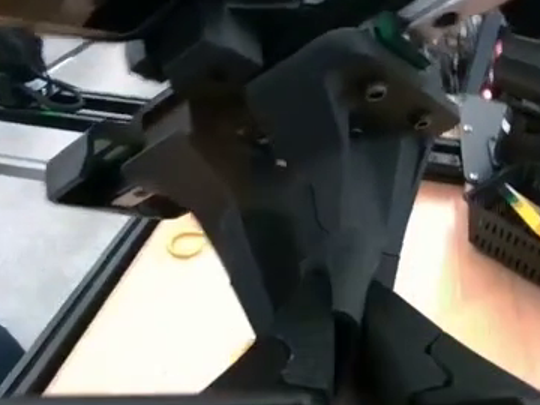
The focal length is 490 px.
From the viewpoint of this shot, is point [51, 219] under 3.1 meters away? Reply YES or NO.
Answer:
YES.
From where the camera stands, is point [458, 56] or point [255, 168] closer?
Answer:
Point [255, 168].
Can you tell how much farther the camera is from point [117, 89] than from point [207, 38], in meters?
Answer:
2.7 meters.
